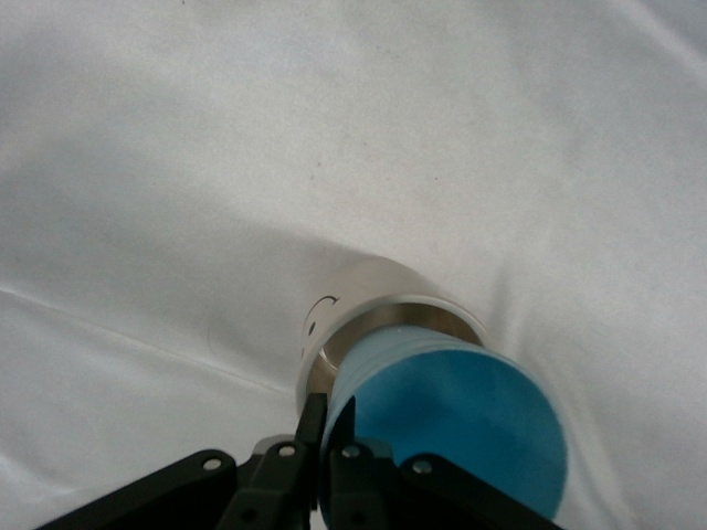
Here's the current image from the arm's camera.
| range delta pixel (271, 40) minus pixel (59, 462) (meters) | -0.044 |
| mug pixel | (354, 298) |
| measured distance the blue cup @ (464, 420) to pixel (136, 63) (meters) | 0.240 |
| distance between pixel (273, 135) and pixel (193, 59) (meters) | 0.055 |
